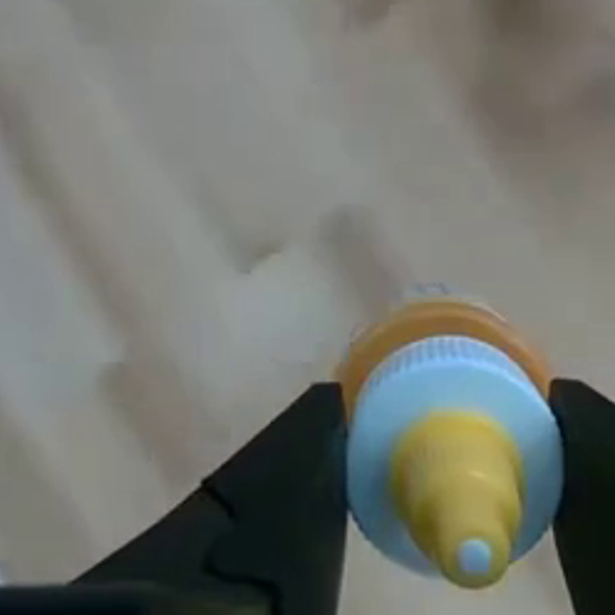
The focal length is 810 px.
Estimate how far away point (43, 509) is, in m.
0.261
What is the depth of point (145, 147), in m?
0.264
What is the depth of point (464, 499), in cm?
8.6
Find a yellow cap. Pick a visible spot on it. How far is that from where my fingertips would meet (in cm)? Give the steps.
Where the fingertips would meet: at (464, 429), depth ≈ 10.9 cm
Yellow cap: at (457, 462), depth ≈ 8.9 cm
Forward = object depth − fingertip depth = 8.9 − 10.9 = -2.0 cm
Right of the fingertips ≈ -0.3 cm
Down from the fingertips ≈ 0.0 cm
Distance = √(forward² + right² + down²) = √((-2.0)² + (-0.3)² + 0.0²) = 2.0 cm
